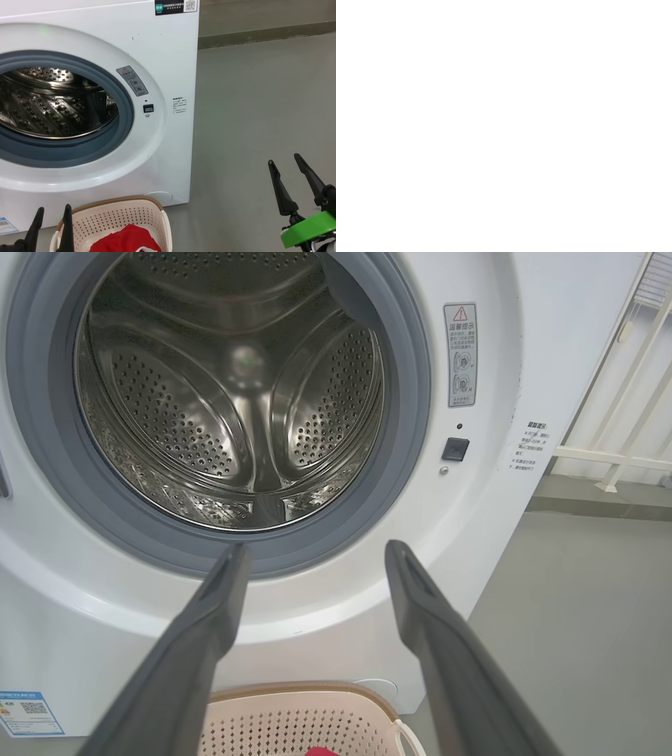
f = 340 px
1. Give me the range from the camera to the point at <564, 396>. Use millimeters.
About 291 millimetres from the camera.
2. Give me the range from the camera to the point at <56, 307>. Use millimeters.
About 205 millimetres from the camera.
3. Give me the range from the camera to the point at <13, 435>. Use millimeters.
About 238 millimetres from the camera.
4. Give me the range from the camera to the point at <31, 382>. Use millimeters.
About 219 millimetres from the camera.
5. Give me the range from the camera to the point at <424, 501>. Use millimeters.
About 350 millimetres from the camera.
6. Give me the range from the camera to the point at <296, 619>. Use millimeters.
About 402 millimetres from the camera.
7. How far from the camera would you say the point at <94, 519> is, in millimeters?
That's 282 millimetres.
